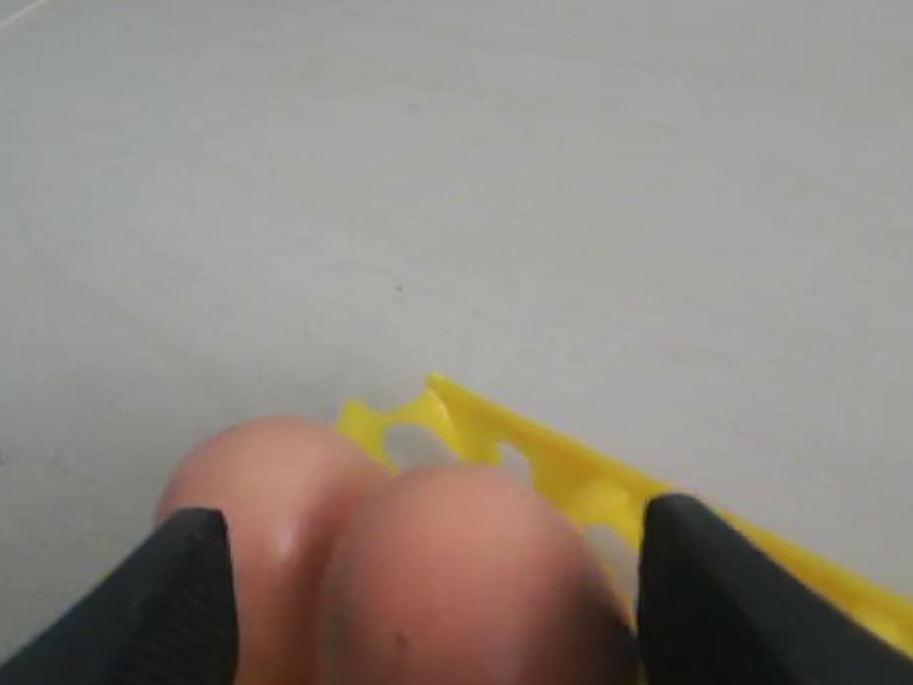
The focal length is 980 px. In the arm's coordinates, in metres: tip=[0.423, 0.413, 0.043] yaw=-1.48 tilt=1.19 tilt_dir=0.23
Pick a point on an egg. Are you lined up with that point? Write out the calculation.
Egg: at (475, 640)
Where the gripper would land if lowered vertically: (434, 575)
Error right in the picture ~ 0.006 m
Error up in the picture ~ -0.013 m
Picture right, in the arm's axes = (cos(yaw), sin(yaw)) = (cos(-1.48), sin(-1.48)) = (0.091, -0.996)
Picture up, in the arm's axes = (-sin(yaw), cos(yaw)) = (0.996, 0.091)
Move = error right * picture right + error up * picture up = 0.006 * (0.091, -0.996) + (-0.013) * (0.996, 0.091) = (-0.012, -0.007) m
Goal = tip + move = (0.423, 0.413) + (-0.012, -0.007) = (0.411, 0.406) m
Distance to move = sqrt((-0.012)**2 + (-0.007)**2) = 0.014 m
Lined up (within 0.02 m)? 0.014 < 0.02, so yes
